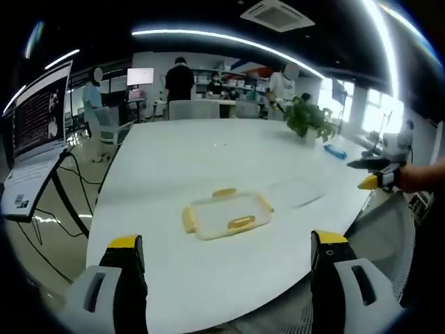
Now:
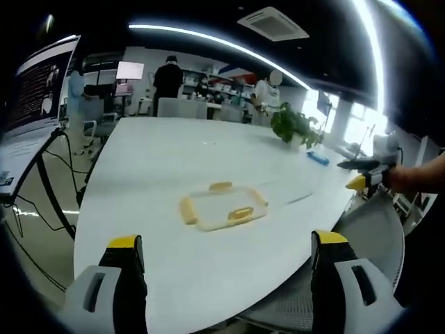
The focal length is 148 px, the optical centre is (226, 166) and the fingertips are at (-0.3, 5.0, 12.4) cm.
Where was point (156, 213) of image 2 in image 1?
[159, 222]
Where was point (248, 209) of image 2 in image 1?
[248, 218]
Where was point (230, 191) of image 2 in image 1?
[234, 196]
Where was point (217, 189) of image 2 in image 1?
[221, 196]
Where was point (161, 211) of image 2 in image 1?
[164, 219]
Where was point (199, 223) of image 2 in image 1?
[198, 232]
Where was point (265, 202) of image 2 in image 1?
[271, 208]
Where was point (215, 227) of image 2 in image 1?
[215, 236]
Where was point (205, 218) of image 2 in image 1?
[204, 228]
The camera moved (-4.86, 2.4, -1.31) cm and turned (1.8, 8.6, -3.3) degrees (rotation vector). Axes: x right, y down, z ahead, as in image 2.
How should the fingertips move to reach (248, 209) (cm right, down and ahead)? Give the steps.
Same point in image 1: (248, 218)
Lens distortion: small
Corrected for the turn = (248, 218) rotated by (-1.8, -8.6, 3.3) degrees = (223, 223)
Disparity in x = 223 − 248 = -25 px
Pixels from centre = 223 − 226 = -3 px
Depth = (focal length × move right − pixels from centre × move ahead) ÷ disparity = (148 × (-4.86) − (-3) × (-1.31)) ÷ (-25) = (-719.28 − 3.93) ÷ (-25) = -723.21 ÷ (-25) = 28.9 cm
Right of the camera ≈ 4.4 cm
Down from the camera ≈ 8.7 cm
Offset = (right, down, depth) − fingertips = (4.4, 8.7, 28.9) − (-0.3, 5.0, 12.4) = (4.7, 3.7, 16.5) cm
Between the fingers? no
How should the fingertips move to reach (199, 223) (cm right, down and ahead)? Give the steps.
Same point in image 1: (198, 232)
Lens distortion: small
Corrected for the turn = (198, 232) rotated by (-1.8, -8.6, 3.3) degrees = (169, 238)
Disparity in x = 169 − 199 = -30 px
Pixels from centre = 169 − 226 = -57 px
Depth = (focal length × move right − pixels from centre × move ahead) ÷ disparity = (148 × (-4.86) − (-57) × (-1.31)) ÷ (-30) = (-719.28 − 74.67) ÷ (-30) = -793.95 ÷ (-30) = 26.5 cm
Right of the camera ≈ -5.3 cm
Down from the camera ≈ 10.9 cm
Offset = (right, down, depth) − fingertips = (-5.3, 10.9, 26.5) − (-0.3, 5.0, 12.4) = (-5.0, 5.9, 14.1) cm
Between the fingers? no
